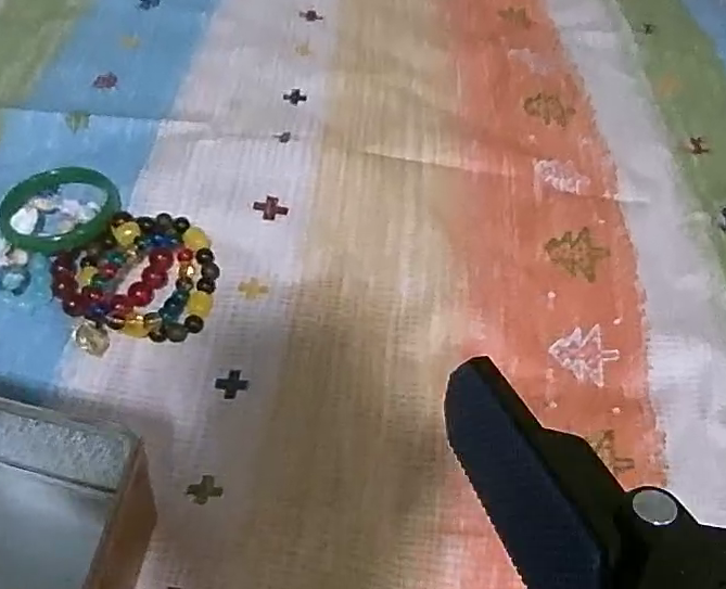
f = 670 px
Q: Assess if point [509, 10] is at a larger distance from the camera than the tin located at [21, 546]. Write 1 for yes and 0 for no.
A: 1
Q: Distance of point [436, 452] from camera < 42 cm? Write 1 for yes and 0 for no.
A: 1
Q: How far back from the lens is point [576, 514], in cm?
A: 8.2
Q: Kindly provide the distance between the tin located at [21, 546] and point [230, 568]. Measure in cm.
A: 9.0
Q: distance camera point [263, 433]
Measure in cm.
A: 30.3
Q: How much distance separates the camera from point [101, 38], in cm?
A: 47.4
